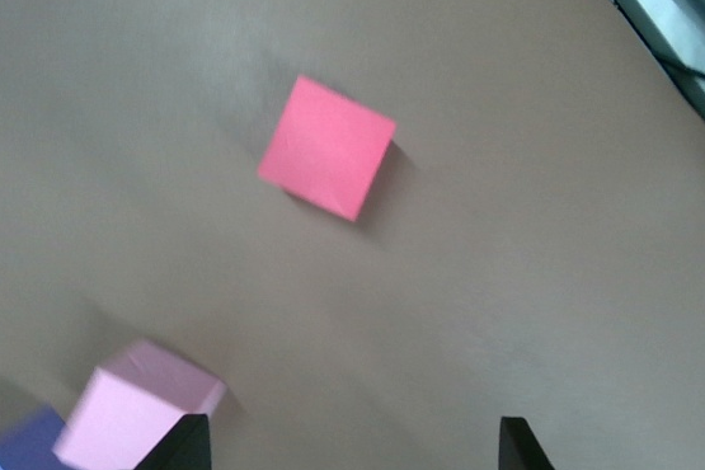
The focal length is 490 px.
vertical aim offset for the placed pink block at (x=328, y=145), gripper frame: up: 11.4 cm
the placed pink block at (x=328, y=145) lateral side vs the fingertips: left
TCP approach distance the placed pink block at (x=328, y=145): 11.6 cm
